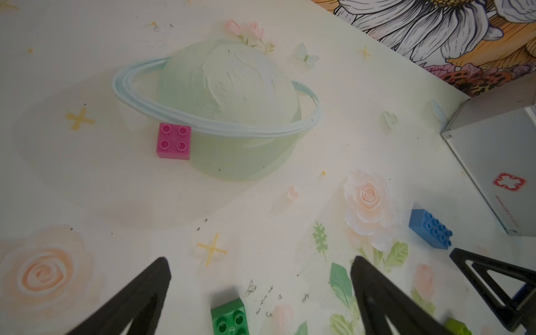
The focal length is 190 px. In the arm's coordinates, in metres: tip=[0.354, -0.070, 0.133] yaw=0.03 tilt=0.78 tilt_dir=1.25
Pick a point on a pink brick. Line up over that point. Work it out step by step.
Pink brick: pixel (174, 134)
Going straight down, the gripper lands at: (226, 238)
Error right in the picture: about -0.063 m
Error up in the picture: about 0.102 m
Picture right, in the arm's axes = (cos(yaw), sin(yaw)) = (cos(0.03), sin(0.03)) = (1.000, 0.030)
Picture up, in the arm's axes = (-sin(yaw), cos(yaw)) = (-0.030, 1.000)
Move = error right * picture right + error up * picture up = -0.063 * (1.000, 0.030) + 0.102 * (-0.030, 1.000) = (-0.066, 0.100) m
Goal = tip + move = (0.354, -0.070) + (-0.066, 0.100) = (0.288, 0.030) m
Distance to move = sqrt((-0.066)^2 + 0.100^2) = 0.120 m
Already lined up (within 0.02 m)? 0.120 >= 0.02, so no
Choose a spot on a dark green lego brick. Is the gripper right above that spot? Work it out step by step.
Dark green lego brick: pixel (229, 321)
Going straight down, the gripper lands at: (226, 238)
Error right in the picture: about 0.003 m
Error up in the picture: about -0.067 m
Picture right, in the arm's axes = (cos(yaw), sin(yaw)) = (cos(0.03), sin(0.03)) = (1.000, 0.030)
Picture up, in the arm's axes = (-sin(yaw), cos(yaw)) = (-0.030, 1.000)
Move = error right * picture right + error up * picture up = 0.003 * (1.000, 0.030) + (-0.067) * (-0.030, 1.000) = (0.005, -0.067) m
Goal = tip + move = (0.354, -0.070) + (0.005, -0.067) = (0.359, -0.137) m
Distance to move = sqrt(0.005^2 + (-0.067)^2) = 0.067 m
Lined up (within 0.02 m)? 0.067 >= 0.02, so no
